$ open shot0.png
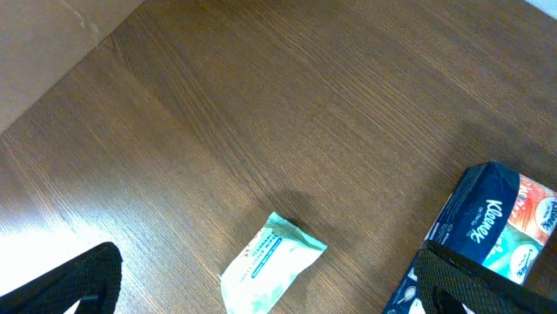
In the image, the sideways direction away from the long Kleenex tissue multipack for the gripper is left.
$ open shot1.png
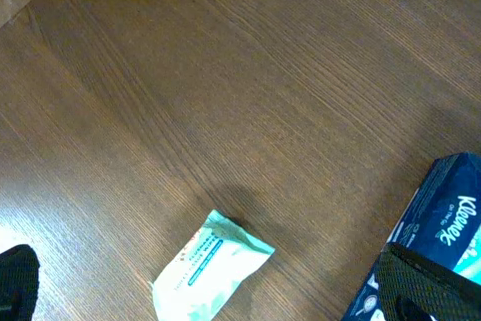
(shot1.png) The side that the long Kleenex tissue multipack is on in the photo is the right.
